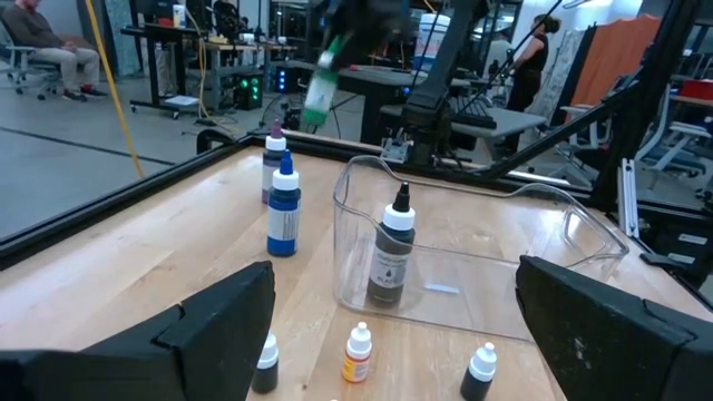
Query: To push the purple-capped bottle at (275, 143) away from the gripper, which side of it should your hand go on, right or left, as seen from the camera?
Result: right
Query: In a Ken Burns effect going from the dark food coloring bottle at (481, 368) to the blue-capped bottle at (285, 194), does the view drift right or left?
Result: left
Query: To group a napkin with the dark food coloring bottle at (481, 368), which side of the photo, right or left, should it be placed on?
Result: right
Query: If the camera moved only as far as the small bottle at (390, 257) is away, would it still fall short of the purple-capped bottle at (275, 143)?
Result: yes
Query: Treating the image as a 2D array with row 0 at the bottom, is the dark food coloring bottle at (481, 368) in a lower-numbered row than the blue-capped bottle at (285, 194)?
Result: yes
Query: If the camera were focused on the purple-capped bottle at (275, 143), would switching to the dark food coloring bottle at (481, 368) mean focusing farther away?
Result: no
